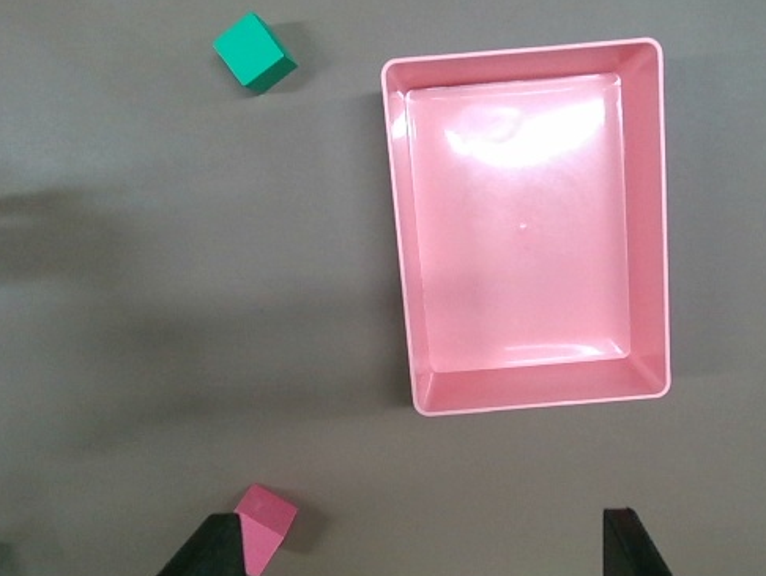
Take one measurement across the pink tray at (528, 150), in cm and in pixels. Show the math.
Real size ≈ 32.3 cm
Edges: (520, 49), (549, 404)
Apparent size = √((549 − 520)² + (404 − 49)²) = 356 px
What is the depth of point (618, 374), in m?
0.623
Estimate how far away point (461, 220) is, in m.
0.634
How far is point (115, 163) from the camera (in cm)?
62.3
